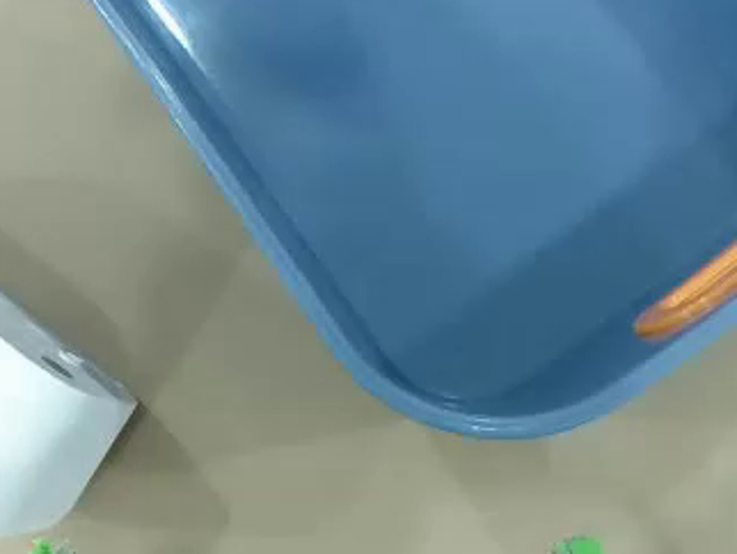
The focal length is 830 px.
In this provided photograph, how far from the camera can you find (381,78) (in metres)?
0.260

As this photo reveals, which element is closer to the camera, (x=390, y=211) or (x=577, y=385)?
(x=577, y=385)

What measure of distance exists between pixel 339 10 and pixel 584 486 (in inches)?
6.65

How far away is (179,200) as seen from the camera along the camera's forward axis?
0.259 metres

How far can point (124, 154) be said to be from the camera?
0.263 meters

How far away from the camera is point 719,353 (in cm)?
24.3

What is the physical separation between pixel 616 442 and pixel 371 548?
80mm

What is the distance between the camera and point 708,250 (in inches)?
9.55

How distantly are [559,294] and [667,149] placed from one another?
6.0 cm

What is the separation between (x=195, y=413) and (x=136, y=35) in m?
0.122

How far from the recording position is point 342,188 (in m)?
0.253

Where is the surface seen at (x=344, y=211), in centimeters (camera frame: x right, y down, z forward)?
(-0.7, -2.0, 25.1)

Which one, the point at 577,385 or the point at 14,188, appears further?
the point at 14,188

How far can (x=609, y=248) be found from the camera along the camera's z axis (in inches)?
9.66

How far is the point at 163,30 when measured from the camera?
0.872ft

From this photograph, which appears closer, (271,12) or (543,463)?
(543,463)

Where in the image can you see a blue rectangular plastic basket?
[280,211]

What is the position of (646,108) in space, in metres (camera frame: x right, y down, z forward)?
(0.090, -0.054, 0.254)
